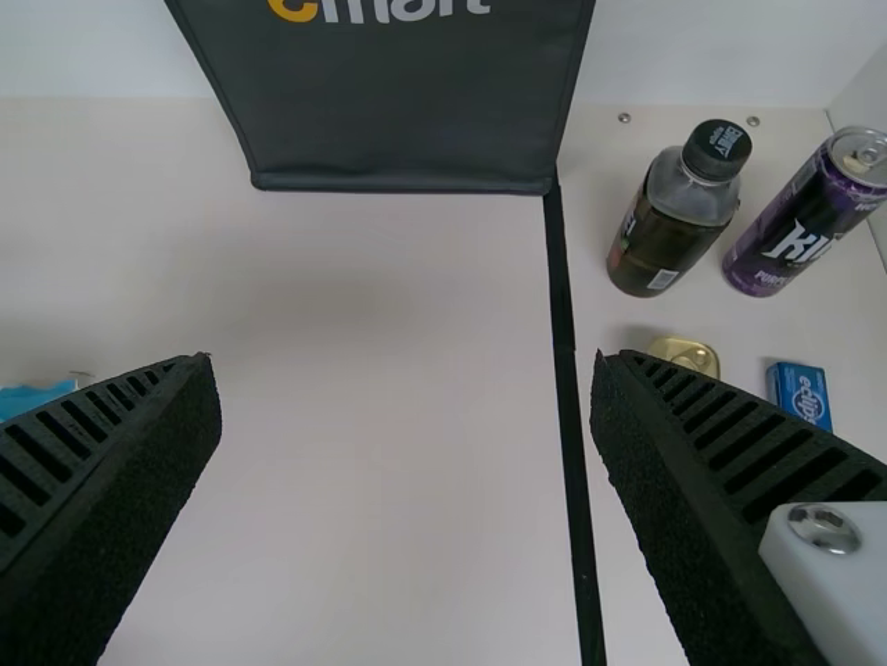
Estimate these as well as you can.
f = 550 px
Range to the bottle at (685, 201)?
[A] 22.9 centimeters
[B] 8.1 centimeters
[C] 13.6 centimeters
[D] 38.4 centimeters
D
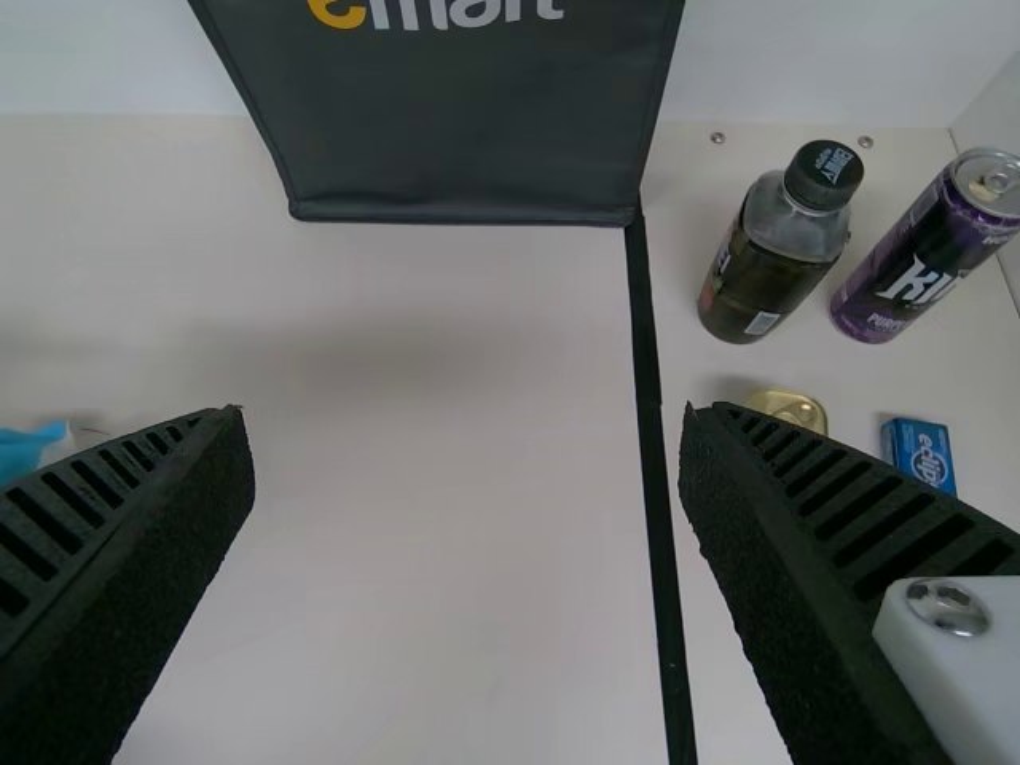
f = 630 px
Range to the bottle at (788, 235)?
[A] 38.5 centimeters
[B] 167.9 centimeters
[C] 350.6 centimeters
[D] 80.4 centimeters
A
